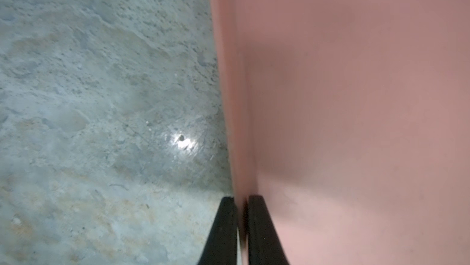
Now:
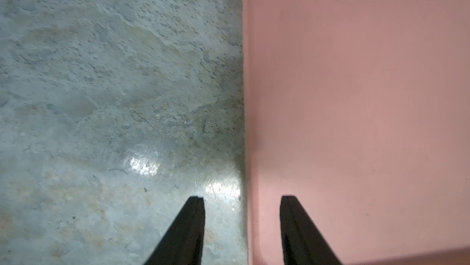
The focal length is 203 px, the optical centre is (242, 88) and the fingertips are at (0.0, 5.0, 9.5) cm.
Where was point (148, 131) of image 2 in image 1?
[143, 146]
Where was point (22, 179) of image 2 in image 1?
[33, 190]
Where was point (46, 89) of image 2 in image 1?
[39, 104]
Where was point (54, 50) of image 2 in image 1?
[39, 62]
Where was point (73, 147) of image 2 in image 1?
[72, 161]
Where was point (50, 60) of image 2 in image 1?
[37, 73]
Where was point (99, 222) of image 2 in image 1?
[107, 234]
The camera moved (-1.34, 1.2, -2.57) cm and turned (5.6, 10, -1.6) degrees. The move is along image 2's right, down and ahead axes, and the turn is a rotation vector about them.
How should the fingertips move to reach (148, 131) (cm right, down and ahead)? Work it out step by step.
Match in image 1: (143, 146)
Lens distortion: small
Corrected for the turn = (143, 146) rotated by (-5.6, -10, 1.6) degrees = (88, 173)
Shift in x = 88 − 148 = -60 px
Pixels from centre = 88 − 242 = -154 px
Depth = (focal length × move right − pixels from centre × move ahead) / shift = (203 × (-1.34) − (-154) × (-2.57)) / (-60) = (-272.02 − 395.78) / (-60) = -667.8 / (-60) = 11.1 cm
Right of the camera ≈ -5.2 cm
Down from the camera ≈ 2.2 cm
From the fingertips = (right, down, depth) − fingertips = (-5.2, 2.2, 11.1) − (0.0, 5.0, 9.5) = (-5.2, -2.8, 1.6) cm
Between the fingers? no
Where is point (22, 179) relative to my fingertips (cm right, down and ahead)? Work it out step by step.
Match in image 1: (33, 190)
Lens distortion: small
Corrected for the turn = (33, 190) rotated by (-5.6, -10, 1.6) degrees = (-81, 238)
Shift in x = -81 − 22 = -103 px
Pixels from centre = -81 − 242 = -323 px
Depth = (focal length × move right − pixels from centre × move ahead) / shift = (203 × (-1.34) − (-323) × (-2.57)) / (-103) = (-272.02 − 830.11) / (-103) = -1102.13 / (-103) = 10.7 cm
Right of the camera ≈ -11.7 cm
Down from the camera ≈ 4.5 cm
From the fingertips = (right, down, depth) − fingertips = (-11.7, 4.5, 10.7) − (0.0, 5.0, 9.5) = (-11.7, -0.5, 1.2) cm
Between the fingers? no
